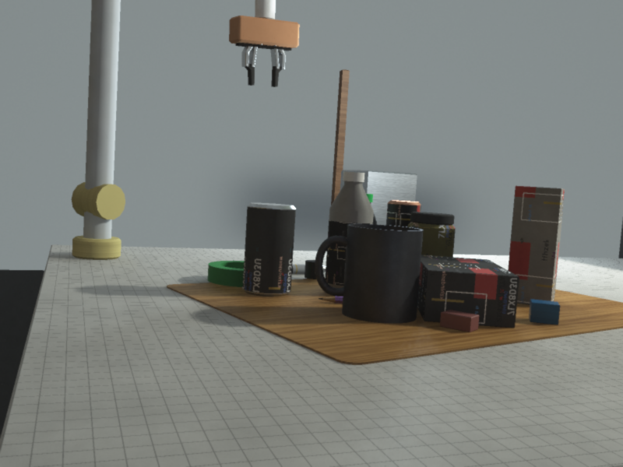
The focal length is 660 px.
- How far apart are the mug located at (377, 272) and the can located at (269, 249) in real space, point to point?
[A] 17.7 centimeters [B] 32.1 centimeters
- A
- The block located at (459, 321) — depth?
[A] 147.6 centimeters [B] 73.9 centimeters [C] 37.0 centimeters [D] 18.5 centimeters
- B
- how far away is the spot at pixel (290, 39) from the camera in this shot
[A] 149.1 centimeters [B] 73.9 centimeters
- A
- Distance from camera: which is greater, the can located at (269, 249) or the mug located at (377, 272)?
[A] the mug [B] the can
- B
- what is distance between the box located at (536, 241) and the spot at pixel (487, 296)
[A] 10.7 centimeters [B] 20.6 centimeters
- B
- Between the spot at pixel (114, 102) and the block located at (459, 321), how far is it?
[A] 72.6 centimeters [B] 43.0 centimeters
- A
